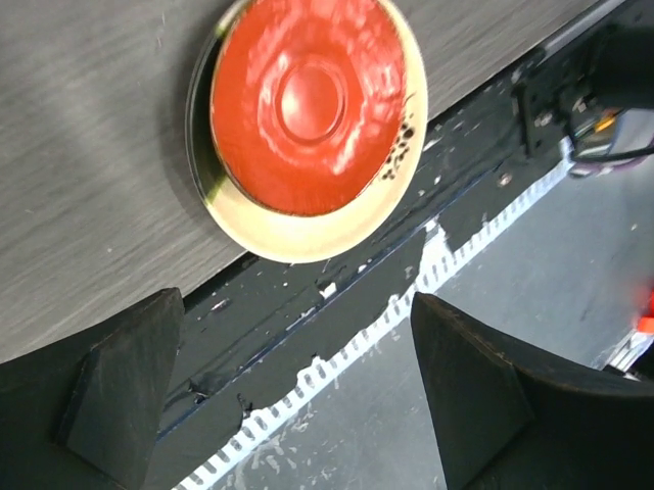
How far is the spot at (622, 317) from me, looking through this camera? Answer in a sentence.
The camera sees the spot at (622, 317) at a depth of 642 millimeters.
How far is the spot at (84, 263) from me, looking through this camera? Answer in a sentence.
The camera sees the spot at (84, 263) at a depth of 206 millimeters.
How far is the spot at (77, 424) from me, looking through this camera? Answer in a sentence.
The camera sees the spot at (77, 424) at a depth of 78 millimeters.
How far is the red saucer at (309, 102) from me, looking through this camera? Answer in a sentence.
The camera sees the red saucer at (309, 102) at a depth of 230 millimeters.
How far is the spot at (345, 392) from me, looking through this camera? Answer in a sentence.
The camera sees the spot at (345, 392) at a depth of 347 millimeters.
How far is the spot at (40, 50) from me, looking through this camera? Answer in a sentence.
The camera sees the spot at (40, 50) at a depth of 170 millimeters.
